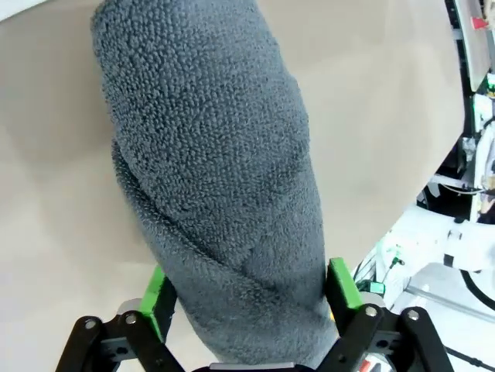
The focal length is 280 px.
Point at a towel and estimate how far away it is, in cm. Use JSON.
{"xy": [209, 156], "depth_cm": 9.2}
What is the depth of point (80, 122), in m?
0.13
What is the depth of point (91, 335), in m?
0.08
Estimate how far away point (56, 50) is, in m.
0.11
